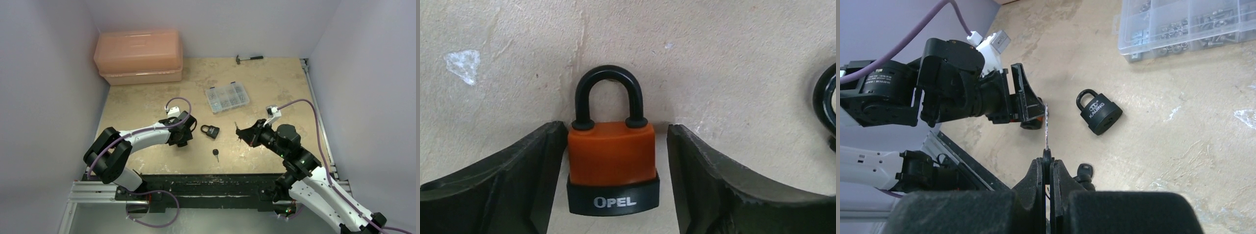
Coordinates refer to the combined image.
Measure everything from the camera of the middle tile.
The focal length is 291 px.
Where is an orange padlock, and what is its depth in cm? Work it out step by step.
Position in the image: (611, 154)
Edges: (613, 65), (613, 216)
Apparent size = 216 - 65 = 151 px
Physical size ~ 7.0 cm
Distance = focal length * physical size / apparent size = 291 * 7.0 / 151 = 13.5 cm
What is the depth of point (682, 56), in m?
0.14
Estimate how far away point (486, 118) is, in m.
0.14
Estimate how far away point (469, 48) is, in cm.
13.4
